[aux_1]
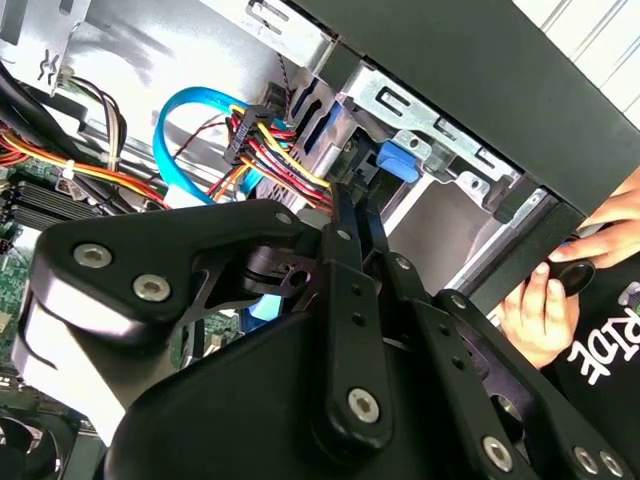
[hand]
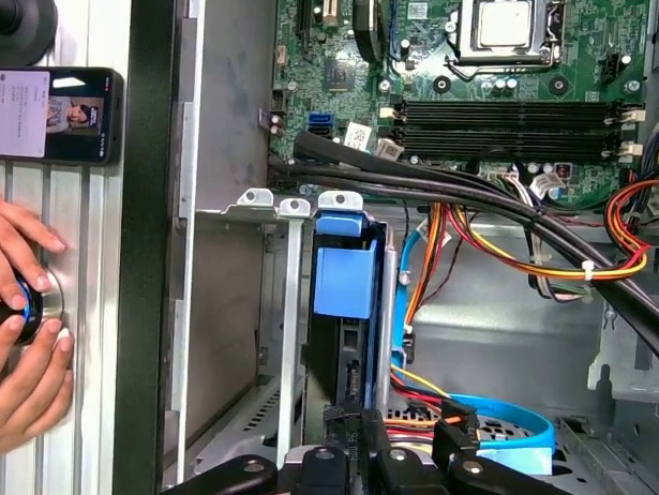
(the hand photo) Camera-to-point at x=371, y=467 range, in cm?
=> 11.1
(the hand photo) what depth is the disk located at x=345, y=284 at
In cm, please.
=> 16.4
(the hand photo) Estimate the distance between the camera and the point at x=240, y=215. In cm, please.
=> 19.4
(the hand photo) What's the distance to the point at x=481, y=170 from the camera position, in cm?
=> 28.5
